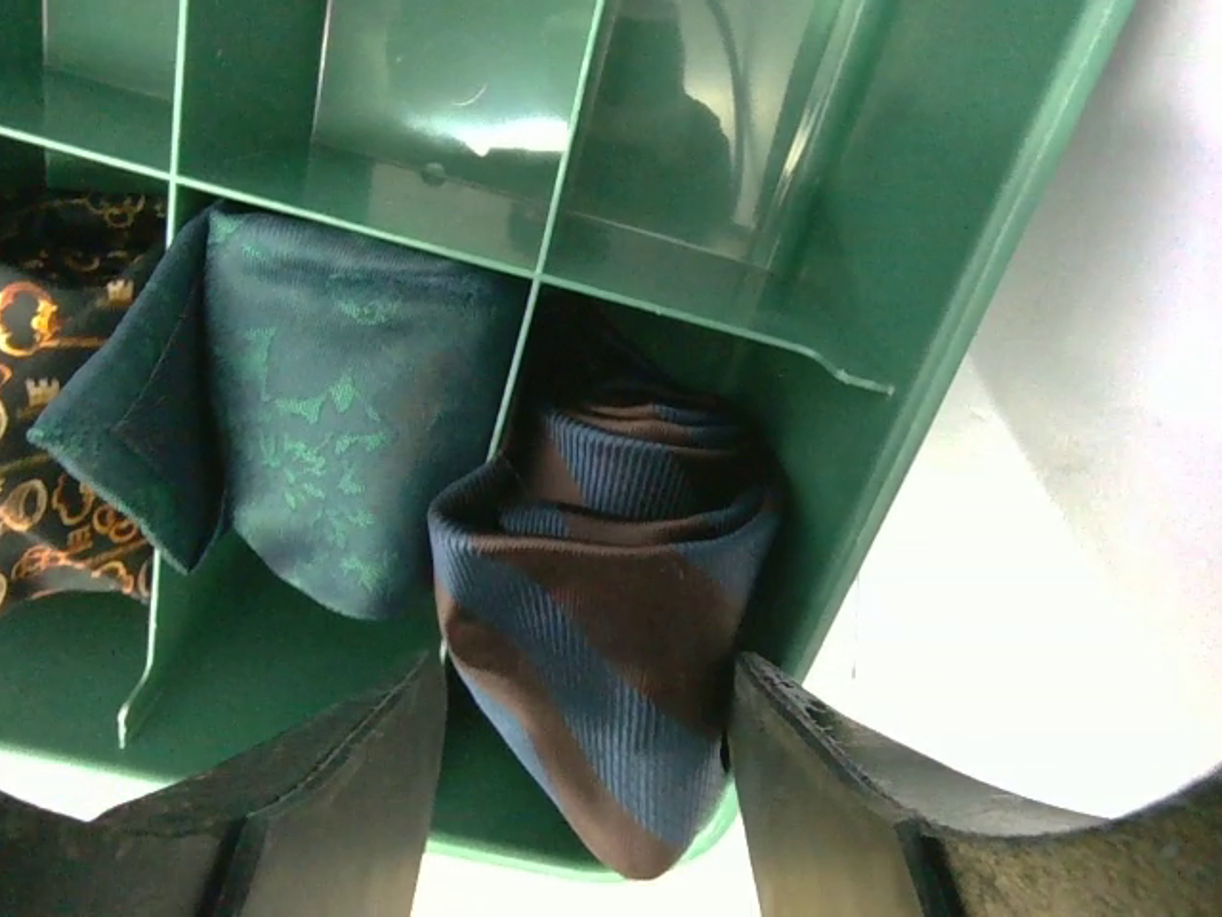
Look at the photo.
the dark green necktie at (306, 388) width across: 2.4 inches
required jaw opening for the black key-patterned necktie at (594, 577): 2.3 inches
